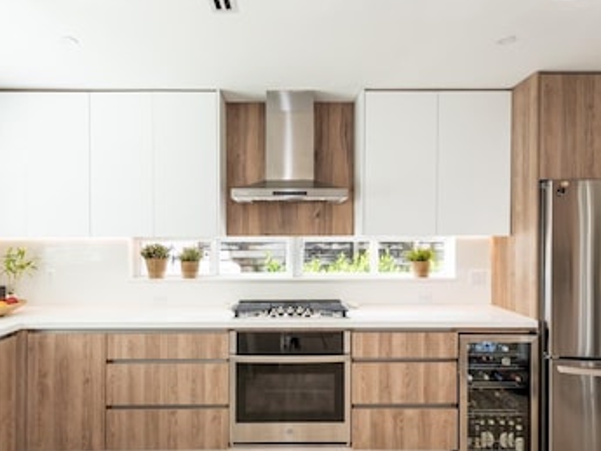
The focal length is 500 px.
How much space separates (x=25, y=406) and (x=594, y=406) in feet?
11.3

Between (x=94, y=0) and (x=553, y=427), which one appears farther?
(x=553, y=427)

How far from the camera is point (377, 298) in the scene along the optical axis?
378cm

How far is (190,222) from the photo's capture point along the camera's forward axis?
3466mm

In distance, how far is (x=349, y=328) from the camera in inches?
123

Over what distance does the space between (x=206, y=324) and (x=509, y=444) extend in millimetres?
2046

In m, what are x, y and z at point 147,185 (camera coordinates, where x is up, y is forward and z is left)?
(0.27, 3.45, 1.05)

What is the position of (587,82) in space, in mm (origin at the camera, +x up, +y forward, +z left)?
(880, 3099, -1781)

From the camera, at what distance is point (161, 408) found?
10.1ft

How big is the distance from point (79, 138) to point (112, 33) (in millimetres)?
1131

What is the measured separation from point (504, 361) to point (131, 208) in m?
2.65

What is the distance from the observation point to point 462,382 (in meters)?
3.09

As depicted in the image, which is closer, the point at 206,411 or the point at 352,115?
the point at 206,411

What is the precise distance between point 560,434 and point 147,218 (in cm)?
297

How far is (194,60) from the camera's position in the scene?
292cm

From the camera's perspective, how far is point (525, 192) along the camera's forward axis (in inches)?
127

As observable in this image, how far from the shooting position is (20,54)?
2.85 metres

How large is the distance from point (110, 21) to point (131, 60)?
52 centimetres

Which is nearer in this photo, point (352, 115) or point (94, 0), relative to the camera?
point (94, 0)

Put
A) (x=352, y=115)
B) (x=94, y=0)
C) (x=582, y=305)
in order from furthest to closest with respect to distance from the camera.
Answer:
(x=352, y=115) → (x=582, y=305) → (x=94, y=0)

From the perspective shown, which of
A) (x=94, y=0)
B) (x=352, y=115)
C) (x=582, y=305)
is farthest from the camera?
(x=352, y=115)

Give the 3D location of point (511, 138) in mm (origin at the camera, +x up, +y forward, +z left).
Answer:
(594, 3429, -1449)

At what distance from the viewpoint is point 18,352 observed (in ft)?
10.0
